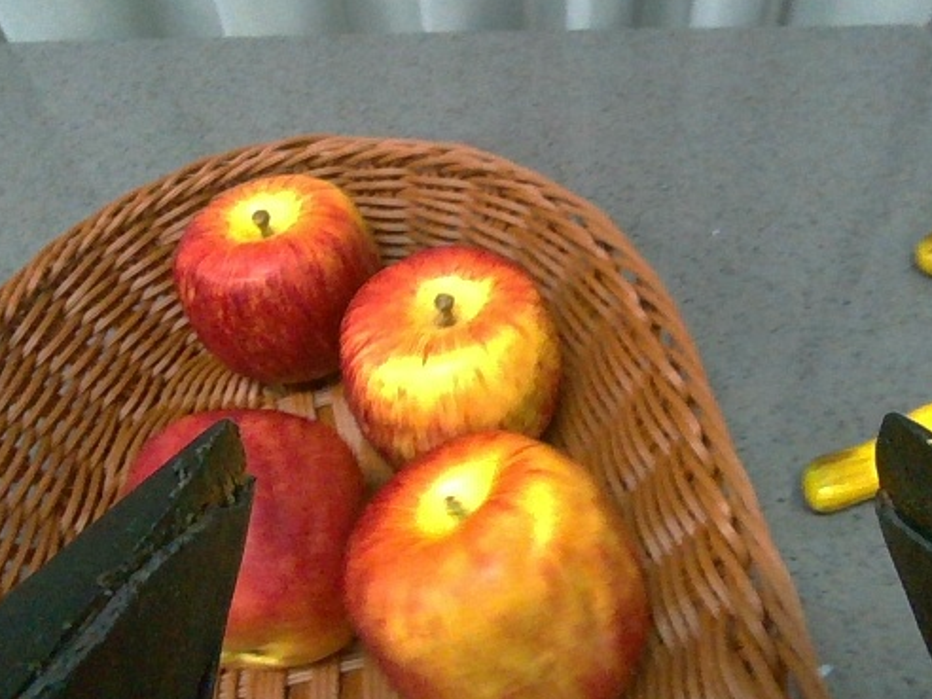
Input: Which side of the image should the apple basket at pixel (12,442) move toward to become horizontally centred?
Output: Right.
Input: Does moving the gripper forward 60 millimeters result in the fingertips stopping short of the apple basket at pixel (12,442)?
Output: Yes.
